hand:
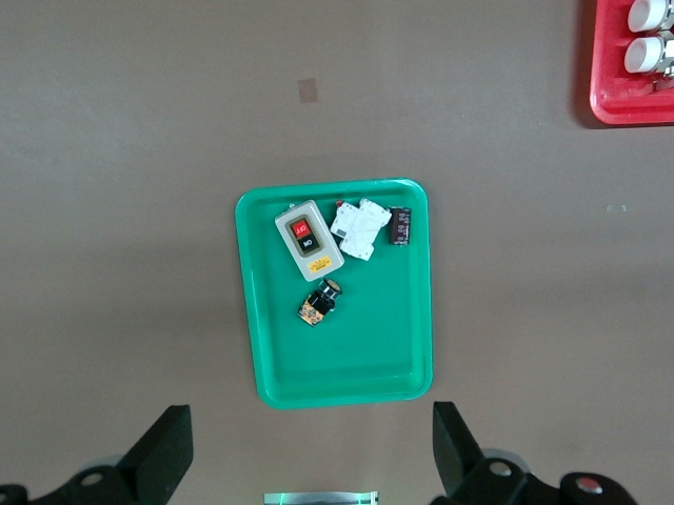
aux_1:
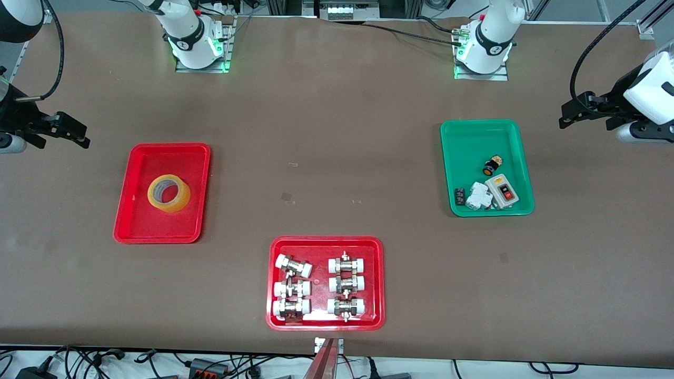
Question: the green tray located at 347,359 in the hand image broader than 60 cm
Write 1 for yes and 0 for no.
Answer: 0

